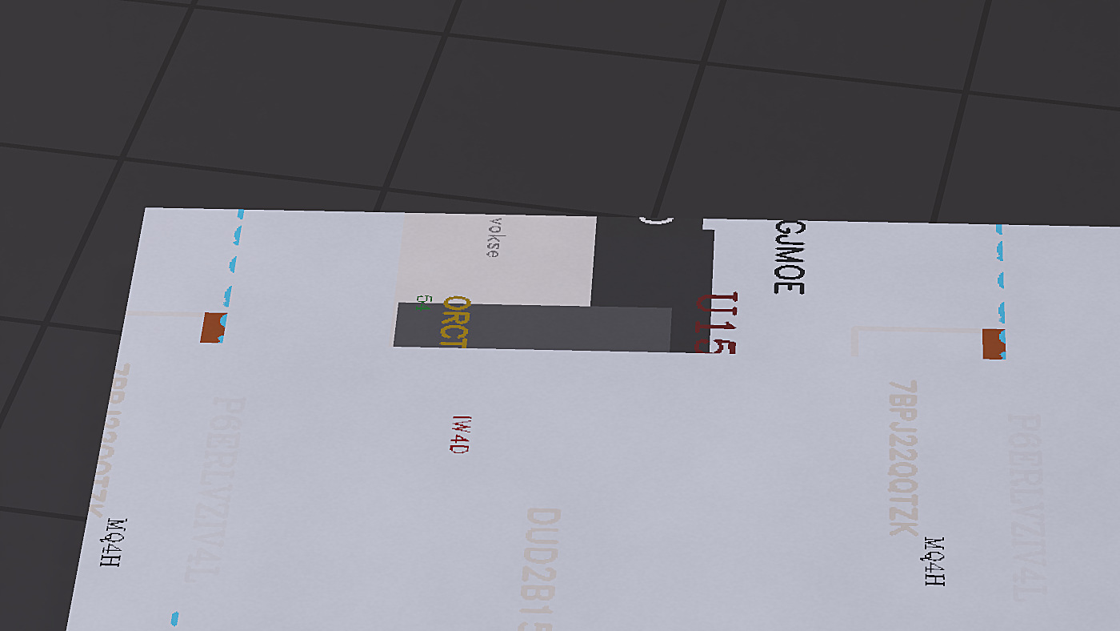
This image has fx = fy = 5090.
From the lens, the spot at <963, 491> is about 34.7 inches away.
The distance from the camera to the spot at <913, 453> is 35.1 inches.
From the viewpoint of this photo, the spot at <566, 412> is 35.4 inches away.
